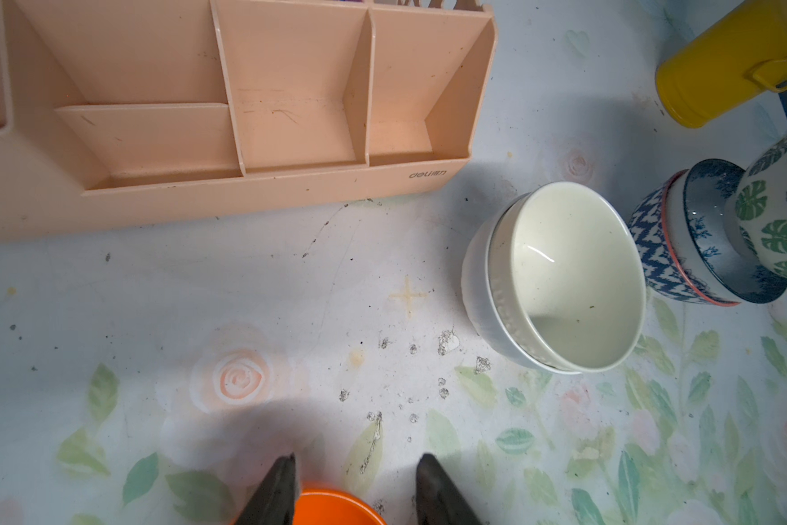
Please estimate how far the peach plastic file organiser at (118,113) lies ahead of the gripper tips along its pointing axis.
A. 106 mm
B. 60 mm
A
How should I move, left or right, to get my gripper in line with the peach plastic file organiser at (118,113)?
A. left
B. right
A
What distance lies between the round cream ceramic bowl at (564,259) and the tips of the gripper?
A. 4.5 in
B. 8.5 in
B
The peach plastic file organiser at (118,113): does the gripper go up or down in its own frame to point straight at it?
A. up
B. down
A
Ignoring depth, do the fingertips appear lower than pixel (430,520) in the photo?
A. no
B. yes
A
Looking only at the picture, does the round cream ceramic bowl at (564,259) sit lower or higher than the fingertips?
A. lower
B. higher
B
